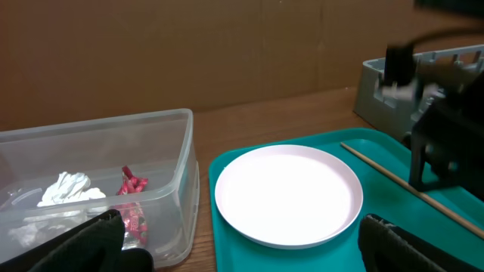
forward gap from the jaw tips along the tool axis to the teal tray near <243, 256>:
0.110 metres
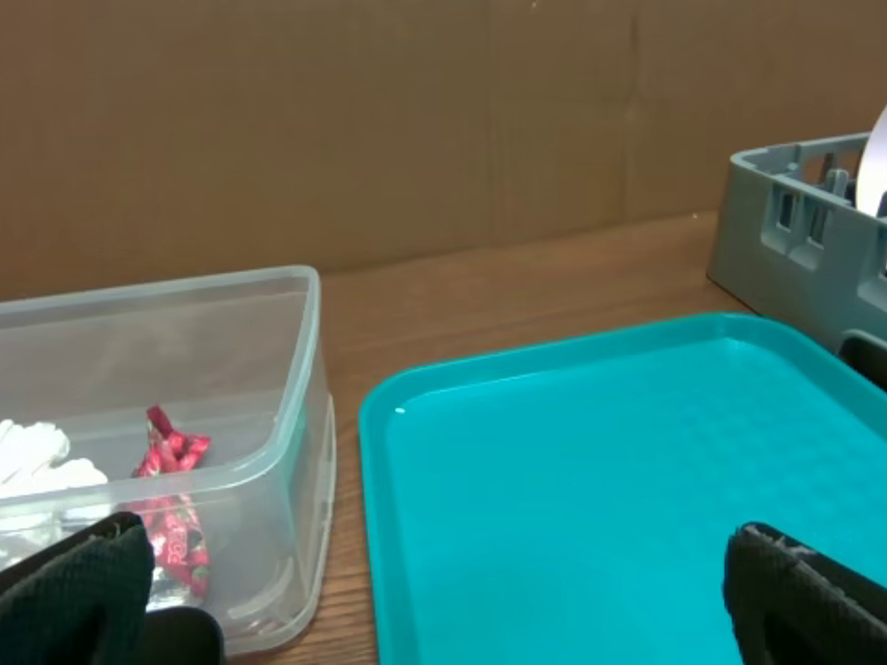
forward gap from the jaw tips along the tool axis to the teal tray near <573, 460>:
0.207 metres
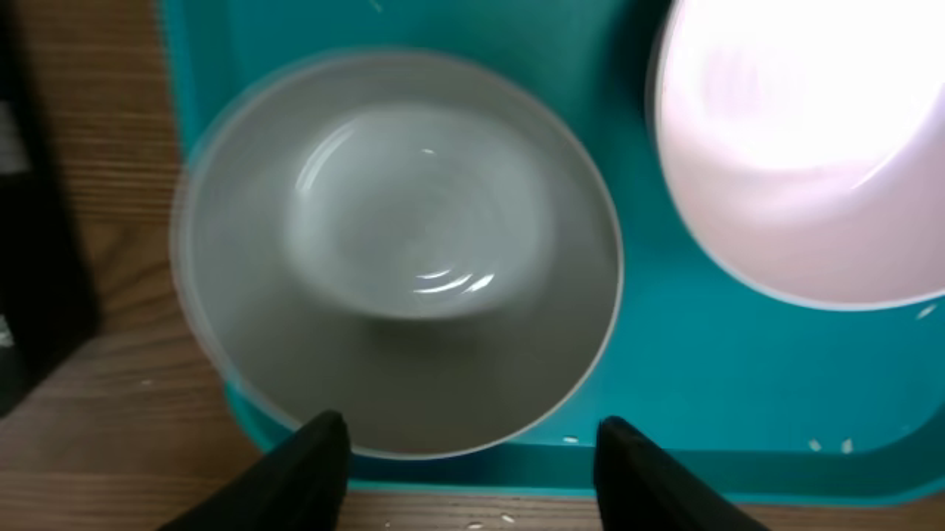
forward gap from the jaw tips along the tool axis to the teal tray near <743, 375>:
0.086 metres
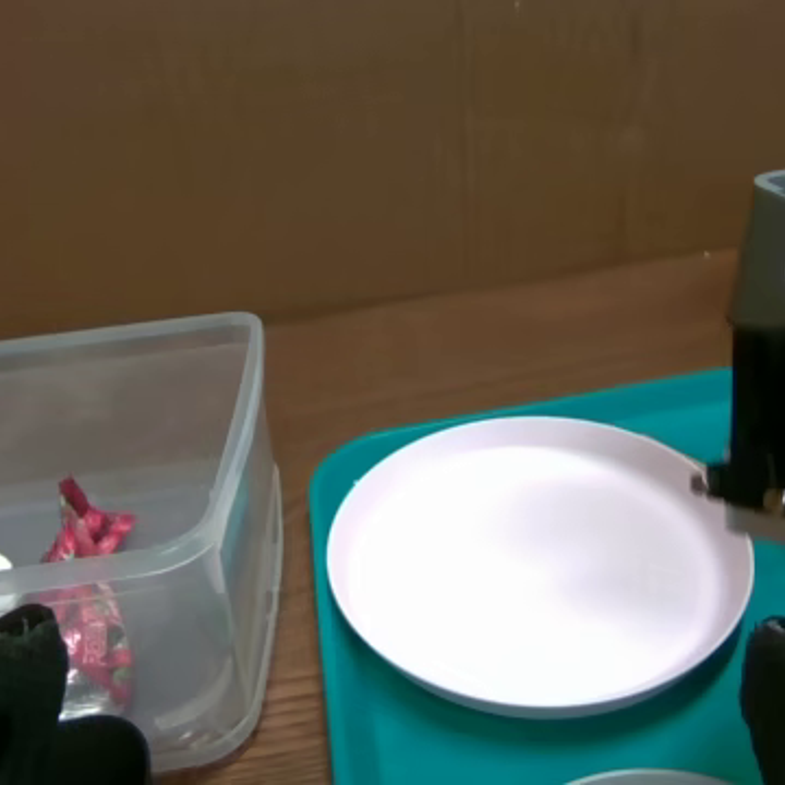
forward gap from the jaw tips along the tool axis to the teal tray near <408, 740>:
0.110 metres
